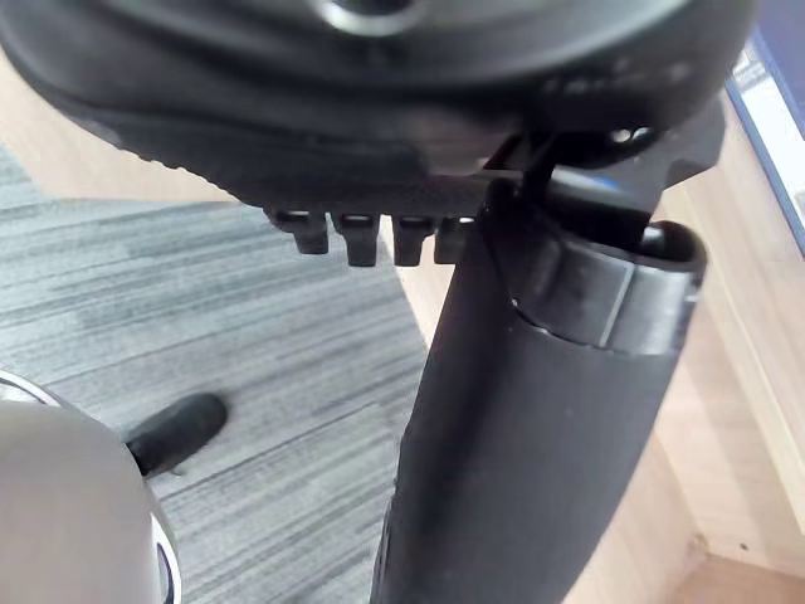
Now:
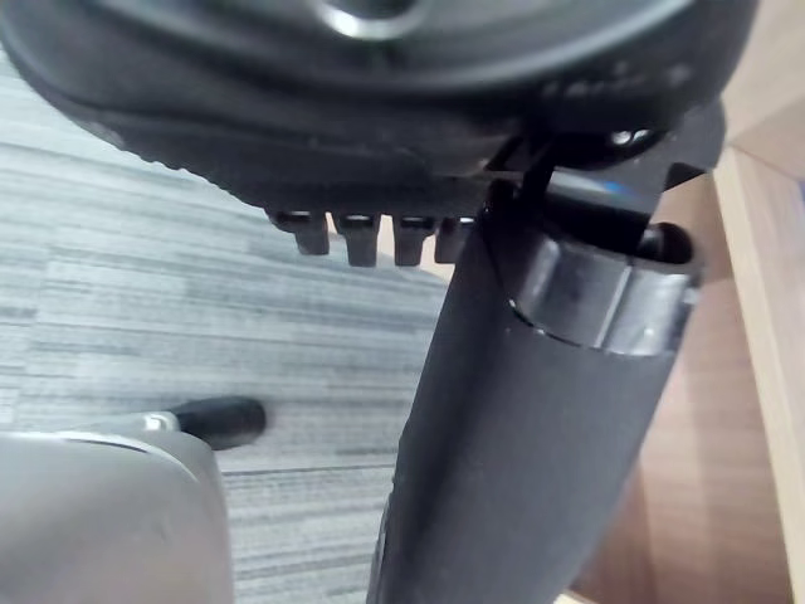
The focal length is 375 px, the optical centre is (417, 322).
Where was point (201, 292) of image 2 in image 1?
[97, 319]
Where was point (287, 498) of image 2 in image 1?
[283, 472]
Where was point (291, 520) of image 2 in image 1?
[295, 488]
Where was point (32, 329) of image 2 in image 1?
out of view
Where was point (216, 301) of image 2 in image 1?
[118, 322]
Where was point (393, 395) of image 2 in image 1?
[346, 340]
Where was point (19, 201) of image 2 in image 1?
out of view
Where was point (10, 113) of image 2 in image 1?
out of view
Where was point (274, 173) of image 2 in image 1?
on the gripper
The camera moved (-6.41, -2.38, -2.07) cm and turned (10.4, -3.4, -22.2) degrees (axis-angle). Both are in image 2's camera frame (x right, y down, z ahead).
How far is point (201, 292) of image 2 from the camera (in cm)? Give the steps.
Same point in image 1: (97, 319)
Lens distortion: small
Without the rotation = (97, 319) rotated by (-10.4, 3.4, 22.2) degrees = (148, 274)
Parallax in x = 148 − 201 = -53 px
Pixels from centre = 148 − 417 = -269 px
Depth = (focal length × move right − pixels from centre × move ahead) ÷ parallax = (375 × (-6.41) − (-269) × (-2.07)) ÷ (-53) = (-2403.75 − 556.83) ÷ (-53) = -2960.58 ÷ (-53) = 55.9 cm
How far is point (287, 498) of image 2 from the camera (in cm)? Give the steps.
Same point in image 1: (283, 472)
Lens distortion: small
Without the rotation = (283, 472) rotated by (-10.4, 3.4, 22.2) degrees = (235, 488)
Parallax in x = 235 − 287 = -52 px
Pixels from centre = 235 − 417 = -182 px
Depth = (focal length × move right − pixels from centre × move ahead) ÷ parallax = (375 × (-6.41) − (-182) × (-2.07)) ÷ (-52) = (-2403.75 − 376.74) ÷ (-52) = -2780.49 ÷ (-52) = 53.5 cm
